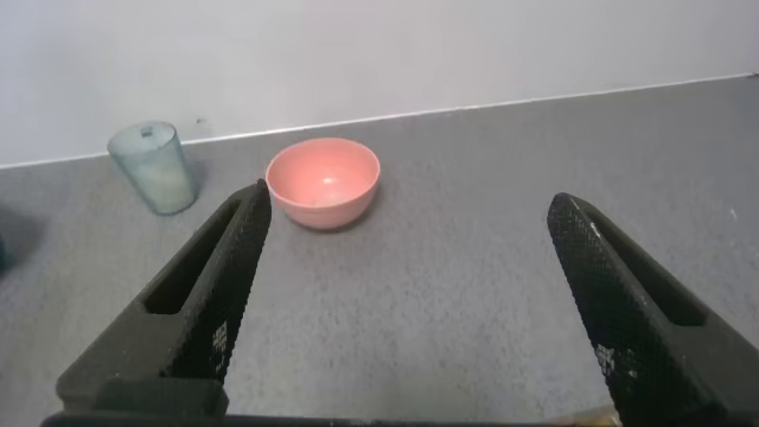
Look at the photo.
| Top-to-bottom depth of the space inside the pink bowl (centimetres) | 6.3 |
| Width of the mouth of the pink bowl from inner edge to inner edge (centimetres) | 14.1 |
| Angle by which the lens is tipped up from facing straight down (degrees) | 47 |
